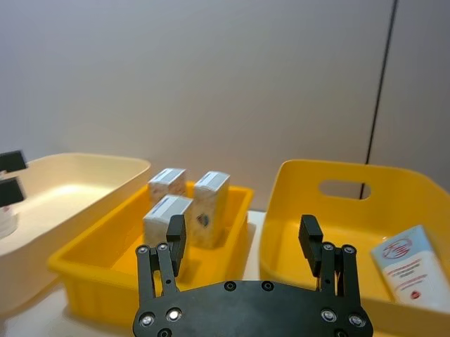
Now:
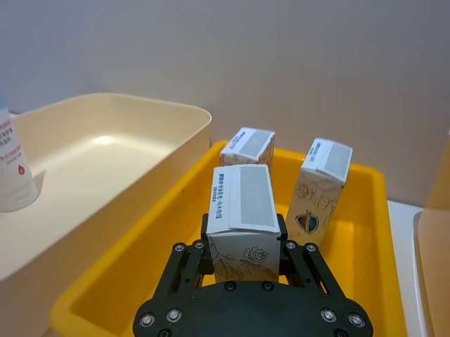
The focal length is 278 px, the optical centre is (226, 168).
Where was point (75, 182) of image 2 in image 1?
[44, 218]
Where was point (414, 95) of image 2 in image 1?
[271, 143]
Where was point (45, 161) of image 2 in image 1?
[18, 206]
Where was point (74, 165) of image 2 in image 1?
[42, 207]
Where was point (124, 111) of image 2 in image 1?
[84, 165]
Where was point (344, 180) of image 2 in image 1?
[216, 190]
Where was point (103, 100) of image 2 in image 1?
[67, 157]
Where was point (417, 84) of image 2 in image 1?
[271, 137]
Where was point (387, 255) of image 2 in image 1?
[237, 226]
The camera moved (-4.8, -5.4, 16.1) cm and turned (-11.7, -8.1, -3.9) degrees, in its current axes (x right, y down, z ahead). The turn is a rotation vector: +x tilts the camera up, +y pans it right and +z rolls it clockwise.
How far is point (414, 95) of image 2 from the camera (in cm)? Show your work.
Same point in image 1: (271, 143)
Lens distortion: small
With the camera's turn undone = (271, 143) rotated by (11.7, 8.1, 3.9) degrees = (319, 87)
Parallax in x = 319 - 414 = -95 px
Pixels from centre = 319 - 226 = 93 px
Depth = (focal length * move right - pixels from centre * move ahead) / parallax = (278 * (-4.8) - 93 * 16.1) / (-95) = (-1334.4 - 1497.3) / (-95) = -2831.7 / (-95) = 29.8 cm
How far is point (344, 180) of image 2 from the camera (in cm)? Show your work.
Same point in image 1: (216, 190)
Lens distortion: small
With the camera's turn undone = (216, 190) rotated by (11.7, 8.1, 3.9) degrees = (256, 134)
Parallax in x = 256 - 344 = -88 px
Pixels from centre = 256 - 226 = 30 px
Depth = (focal length * move right - pixels from centre * move ahead) / parallax = (278 * (-4.8) - 30 * 16.1) / (-88) = (-1334.4 - 483) / (-88) = -1817.4 / (-88) = 20.7 cm
